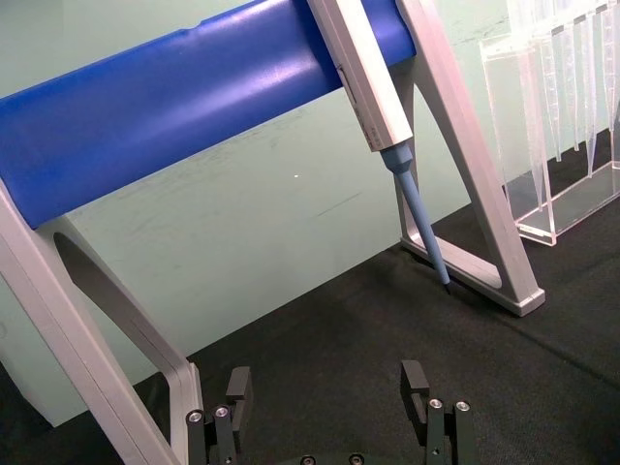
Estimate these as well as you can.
1. Checking: how far is the surface at x=394, y=268 from the surface at x=210, y=237 (mm)? Digits only.
381
2. At what distance from the camera does the surface at x=477, y=321 appear (mm)? Digits only.
305
3. I want the one farther from the camera, the surface at x=63, y=57 or the surface at x=394, y=268.
surface at x=63, y=57
4. Estimate the distance from the camera to the surface at x=73, y=372. Measure in mm. Digits only.
212
5. Need depth of the surface at x=258, y=428 from the camera. Measure in mm. Digits only.
293
